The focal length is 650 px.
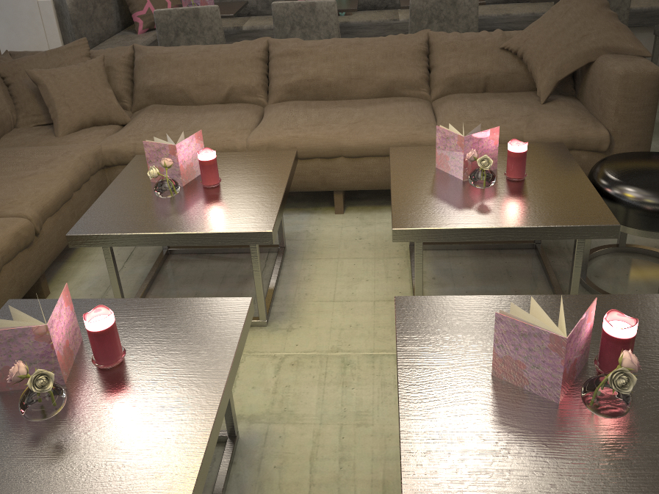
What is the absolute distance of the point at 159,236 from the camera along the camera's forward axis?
2.01 metres

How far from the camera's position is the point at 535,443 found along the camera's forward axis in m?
1.22

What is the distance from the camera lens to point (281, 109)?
9.91ft

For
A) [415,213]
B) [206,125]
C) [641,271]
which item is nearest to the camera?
[415,213]

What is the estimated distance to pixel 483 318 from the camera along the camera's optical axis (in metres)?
1.54

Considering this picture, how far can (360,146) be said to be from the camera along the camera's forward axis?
107 inches

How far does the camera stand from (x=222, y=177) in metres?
2.35

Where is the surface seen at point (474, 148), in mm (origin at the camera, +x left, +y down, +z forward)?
(-487, -331, 2168)

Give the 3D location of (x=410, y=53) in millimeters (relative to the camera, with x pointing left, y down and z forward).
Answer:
(-385, -922, 3033)

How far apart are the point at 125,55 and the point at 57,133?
23.0 inches

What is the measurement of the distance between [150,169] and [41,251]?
0.54 metres

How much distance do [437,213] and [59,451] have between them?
4.01ft

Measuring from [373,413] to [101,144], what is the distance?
1.74 m

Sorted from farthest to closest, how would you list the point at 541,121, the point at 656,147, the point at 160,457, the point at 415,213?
the point at 656,147
the point at 541,121
the point at 415,213
the point at 160,457

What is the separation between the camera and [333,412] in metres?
1.88

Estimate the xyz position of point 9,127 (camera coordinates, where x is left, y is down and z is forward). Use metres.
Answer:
(1.48, -0.55, 2.97)

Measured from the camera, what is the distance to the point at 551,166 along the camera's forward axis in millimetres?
2253

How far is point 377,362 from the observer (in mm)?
2058

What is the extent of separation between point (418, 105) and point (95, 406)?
2.09 m

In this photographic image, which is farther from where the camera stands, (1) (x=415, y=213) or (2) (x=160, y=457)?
(1) (x=415, y=213)

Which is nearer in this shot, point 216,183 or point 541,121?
point 216,183

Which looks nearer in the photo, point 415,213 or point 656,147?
point 415,213

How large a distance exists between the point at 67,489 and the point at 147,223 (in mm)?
1017
